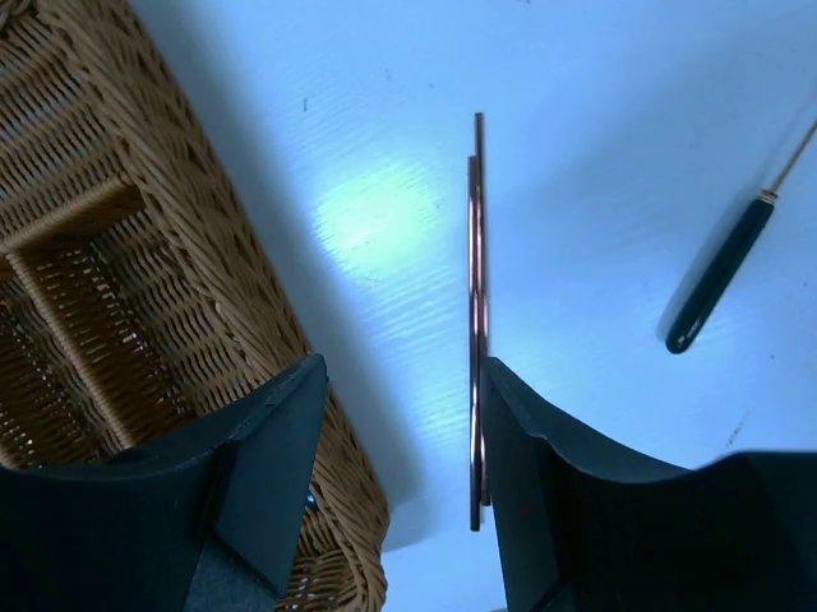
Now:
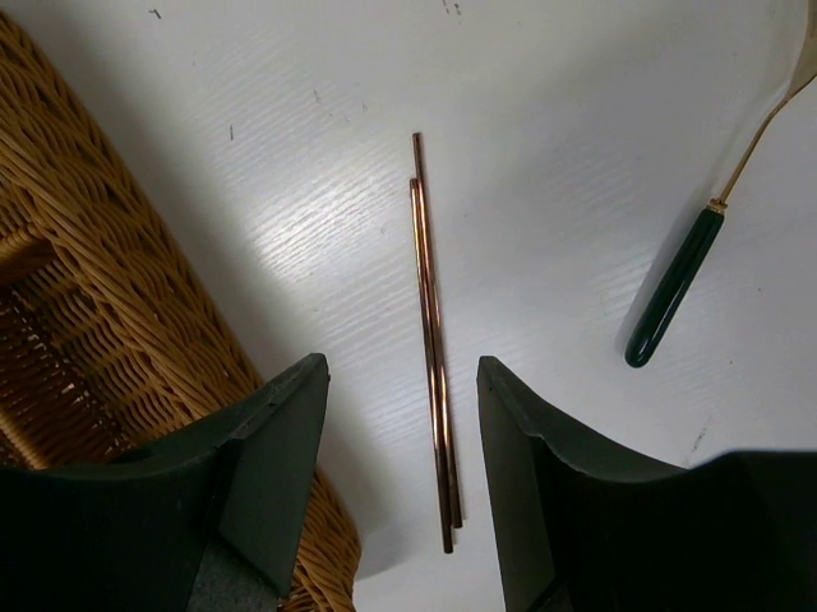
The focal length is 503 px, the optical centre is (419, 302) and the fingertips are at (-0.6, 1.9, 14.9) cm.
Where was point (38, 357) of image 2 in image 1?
[105, 306]
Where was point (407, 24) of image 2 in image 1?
[478, 11]
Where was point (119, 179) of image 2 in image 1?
[198, 141]
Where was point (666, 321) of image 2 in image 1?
[710, 307]
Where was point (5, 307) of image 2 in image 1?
[82, 257]
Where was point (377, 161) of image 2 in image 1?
[438, 138]
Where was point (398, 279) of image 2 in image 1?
[450, 253]
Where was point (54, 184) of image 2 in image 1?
[148, 136]
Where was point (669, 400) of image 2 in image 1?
[707, 390]
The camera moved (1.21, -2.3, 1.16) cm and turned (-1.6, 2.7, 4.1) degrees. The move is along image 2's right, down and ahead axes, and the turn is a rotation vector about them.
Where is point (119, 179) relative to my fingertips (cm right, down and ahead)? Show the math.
Same point in image 1: (198, 141)
Lens distortion: small
With the camera's turn undone = (198, 141) rotated by (1.6, -2.7, -4.1) degrees = (155, 139)
Parallax in y = 139 - 179 = -40 px
Pixels from centre = 139 - 302 = -163 px
Depth = (focal length × move down - pixels from centre × move ahead) / parallax = (503 × (-2.3) - (-163) × 1.16) / (-40) = (-1156.9 - (-189.08)) / (-40) = -967.82 / (-40) = 24.2 cm
Right of the camera ≈ -14.6 cm
Down from the camera ≈ -6.0 cm
Offset = (right, down, depth) - fingertips = (-14.6, -6.0, 24.2) - (-0.6, 1.9, 14.9) = (-14.0, -7.9, 9.3) cm
Would the fingertips close on that exact spot? no
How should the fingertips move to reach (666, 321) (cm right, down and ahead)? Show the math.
Same point in image 1: (710, 307)
Lens distortion: small
With the camera's turn undone = (710, 307) rotated by (1.6, -2.7, -4.1) degrees = (679, 274)
Parallax in y = 274 - 321 = -47 px
Pixels from centre = 274 - 302 = -28 px
Depth = (focal length × move down - pixels from centre × move ahead) / parallax = (503 × (-2.3) - (-28) × 1.16) / (-47) = (-1156.9 - (-32.48)) / (-47) = -1124.42 / (-47) = 23.9 cm
Right of the camera = (x - centre x) × depth / focal length = (666 - 419) × 23.9 / 503 = 11.7 cm
Down from the camera = (y - centre y) × depth / focal length = (321 - 302) × 23.9 / 503 = 0.9 cm
Offset = (right, down, depth) - fingertips = (11.7, 0.9, 23.9) - (-0.6, 1.9, 14.9) = (12.3, -1.0, 9.0) cm
Would the fingertips close on that exact spot? no
